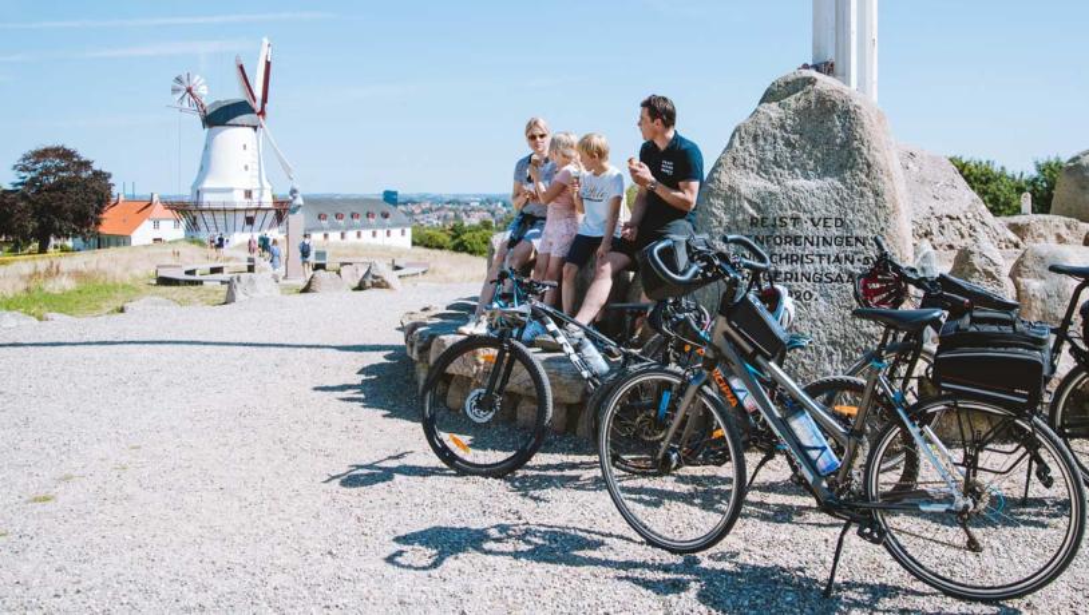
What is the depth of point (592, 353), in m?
6.020
